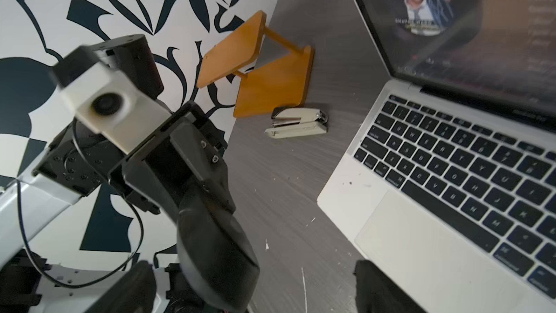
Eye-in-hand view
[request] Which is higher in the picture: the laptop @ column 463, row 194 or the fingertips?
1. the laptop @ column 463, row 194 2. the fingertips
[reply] 1
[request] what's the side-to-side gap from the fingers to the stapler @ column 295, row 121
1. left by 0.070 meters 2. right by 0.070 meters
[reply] 2
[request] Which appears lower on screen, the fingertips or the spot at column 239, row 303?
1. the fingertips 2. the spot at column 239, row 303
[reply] 2
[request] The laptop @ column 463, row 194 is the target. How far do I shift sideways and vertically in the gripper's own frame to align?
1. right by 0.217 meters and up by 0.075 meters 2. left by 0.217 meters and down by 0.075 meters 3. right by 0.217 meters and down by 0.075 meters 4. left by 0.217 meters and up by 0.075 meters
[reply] 3
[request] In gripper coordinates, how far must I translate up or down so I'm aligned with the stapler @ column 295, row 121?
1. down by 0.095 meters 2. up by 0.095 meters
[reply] 1
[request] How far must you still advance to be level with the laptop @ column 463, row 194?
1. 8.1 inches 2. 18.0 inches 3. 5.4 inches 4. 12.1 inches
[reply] 3
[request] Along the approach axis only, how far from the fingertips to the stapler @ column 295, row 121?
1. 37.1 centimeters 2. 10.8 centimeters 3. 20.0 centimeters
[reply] 1
